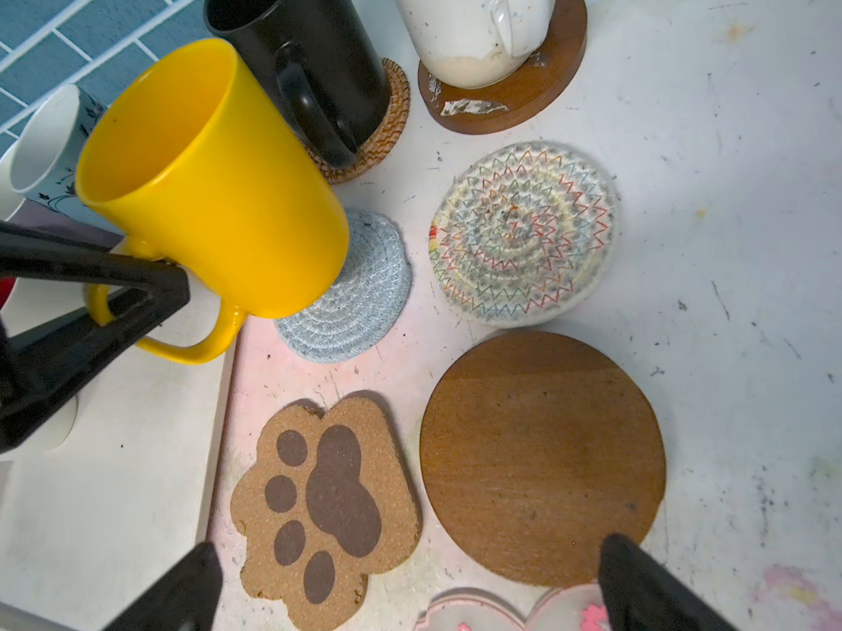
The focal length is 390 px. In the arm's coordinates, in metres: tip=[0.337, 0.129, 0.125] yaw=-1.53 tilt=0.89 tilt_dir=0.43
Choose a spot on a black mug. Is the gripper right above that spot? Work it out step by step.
Black mug: pixel (291, 26)
Going straight down, the gripper lands at: (493, 522)
Error right in the image ≈ -0.071 m
Error up in the image ≈ 0.236 m
Image right, in the arm's axes = (cos(yaw), sin(yaw)) = (cos(-1.53), sin(-1.53)) = (0.041, -0.999)
Image up, in the arm's axes = (-sin(yaw), cos(yaw)) = (0.999, 0.041)
Move = error right × image right + error up × image up = -0.071 × (0.041, -0.999) + 0.236 × (0.999, 0.041) = (0.233, 0.081) m
Goal = tip + move = (0.337, 0.129) + (0.233, 0.081) = (0.570, 0.210) m
Length of the move = √(0.233² + 0.081²) = 0.247 m
Lined up (within 0.02 m)? 0.247 ≥ 0.02, so no
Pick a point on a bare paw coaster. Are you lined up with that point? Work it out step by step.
Bare paw coaster: pixel (322, 505)
Going straight down, the gripper lands at: (493, 522)
Error right in the image ≈ -0.100 m
Error up in the image ≈ 0.005 m
Image right, in the arm's axes = (cos(yaw), sin(yaw)) = (cos(-1.53), sin(-1.53)) = (0.041, -0.999)
Image up, in the arm's axes = (-sin(yaw), cos(yaw)) = (0.999, 0.041)
Move = error right × image right + error up × image up = -0.100 × (0.041, -0.999) + 0.005 × (0.999, 0.041) = (0.001, 0.100) m
Goal = tip + move = (0.337, 0.129) + (0.001, 0.100) = (0.338, 0.229) m
Length of the move = √(0.001² + 0.100²) = 0.100 m
Lined up (within 0.02 m)? 0.100 ≥ 0.02, so no
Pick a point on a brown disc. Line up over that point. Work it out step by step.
Brown disc: pixel (542, 463)
Going straight down, the gripper lands at: (493, 522)
Error right in the image ≈ 0.024 m
Error up in the image ≈ 0.024 m
Image right, in the arm's axes = (cos(yaw), sin(yaw)) = (cos(-1.53), sin(-1.53)) = (0.041, -0.999)
Image up, in the arm's axes = (-sin(yaw), cos(yaw)) = (0.999, 0.041)
Move = error right × image right + error up × image up = 0.024 × (0.041, -0.999) + 0.024 × (0.999, 0.041) = (0.025, -0.023) m
Goal = tip + move = (0.337, 0.129) + (0.025, -0.023) = (0.362, 0.106) m
Length of the move = √(0.025² + (-0.023)²) = 0.034 m
Lined up before the move (within 0.02 m)? 0.034 ≥ 0.02, so no
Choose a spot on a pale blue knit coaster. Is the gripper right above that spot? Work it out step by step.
Pale blue knit coaster: pixel (345, 323)
Going straight down, the gripper lands at: (493, 522)
Error right in the image ≈ -0.088 m
Error up in the image ≈ 0.108 m
Image right, in the arm's axes = (cos(yaw), sin(yaw)) = (cos(-1.53), sin(-1.53)) = (0.041, -0.999)
Image up, in the arm's axes = (-sin(yaw), cos(yaw)) = (0.999, 0.041)
Move = error right × image right + error up × image up = -0.088 × (0.041, -0.999) + 0.108 × (0.999, 0.041) = (0.104, 0.092) m
Goal = tip + move = (0.337, 0.129) + (0.104, 0.092) = (0.441, 0.221) m
Length of the move = √(0.104² + 0.092²) = 0.139 m
Lined up (within 0.02 m)? 0.139 ≥ 0.02, so no
